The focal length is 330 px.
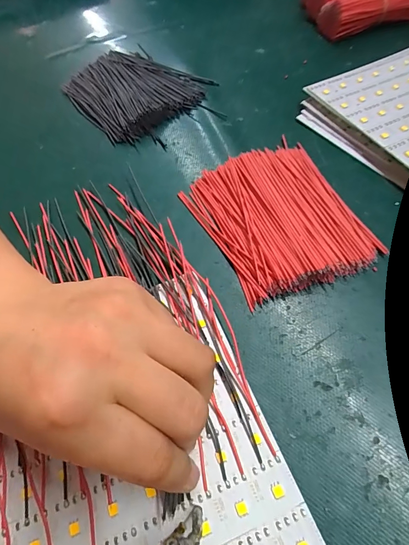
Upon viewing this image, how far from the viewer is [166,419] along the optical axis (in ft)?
0.407

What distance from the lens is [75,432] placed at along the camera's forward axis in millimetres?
109

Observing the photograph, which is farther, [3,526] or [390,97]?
[390,97]

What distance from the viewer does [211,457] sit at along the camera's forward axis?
0.564ft

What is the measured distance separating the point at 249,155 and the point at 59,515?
0.257 metres

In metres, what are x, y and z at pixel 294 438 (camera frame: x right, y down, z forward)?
(0.048, 0.088, 0.175)

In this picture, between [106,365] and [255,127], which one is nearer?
[106,365]

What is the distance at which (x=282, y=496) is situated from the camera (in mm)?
160

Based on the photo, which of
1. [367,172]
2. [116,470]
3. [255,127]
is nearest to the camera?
[116,470]

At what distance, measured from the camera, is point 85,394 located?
111 millimetres

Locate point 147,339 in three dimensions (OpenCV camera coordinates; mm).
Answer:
(-23, 27, 135)

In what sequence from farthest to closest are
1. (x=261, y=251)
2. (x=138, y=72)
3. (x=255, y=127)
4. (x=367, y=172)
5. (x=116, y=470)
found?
(x=138, y=72) → (x=255, y=127) → (x=367, y=172) → (x=261, y=251) → (x=116, y=470)

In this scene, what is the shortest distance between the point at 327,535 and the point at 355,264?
0.148 meters

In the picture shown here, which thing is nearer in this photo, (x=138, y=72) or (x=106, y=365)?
(x=106, y=365)

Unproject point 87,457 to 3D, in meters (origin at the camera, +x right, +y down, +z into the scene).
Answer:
(-0.040, 0.063, 0.113)

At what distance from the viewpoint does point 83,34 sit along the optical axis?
42.1 cm

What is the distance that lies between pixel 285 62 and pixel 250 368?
0.328 meters

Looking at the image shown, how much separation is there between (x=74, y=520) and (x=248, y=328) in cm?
13.3

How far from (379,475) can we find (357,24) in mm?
425

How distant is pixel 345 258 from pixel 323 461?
0.392ft

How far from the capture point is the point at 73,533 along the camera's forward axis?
6.25 inches

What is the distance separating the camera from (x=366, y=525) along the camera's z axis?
6.07 inches

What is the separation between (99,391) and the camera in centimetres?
11.4
